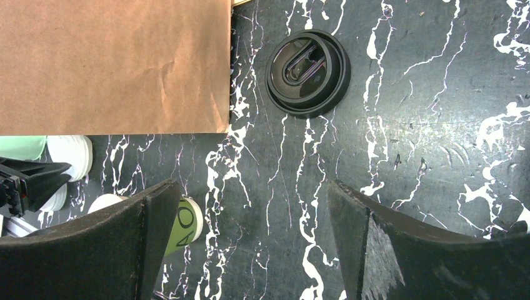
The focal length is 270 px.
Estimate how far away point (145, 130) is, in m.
0.247
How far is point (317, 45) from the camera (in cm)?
26.2
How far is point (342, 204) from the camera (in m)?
0.122
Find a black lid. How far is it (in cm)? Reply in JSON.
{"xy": [308, 65], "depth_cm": 26.7}
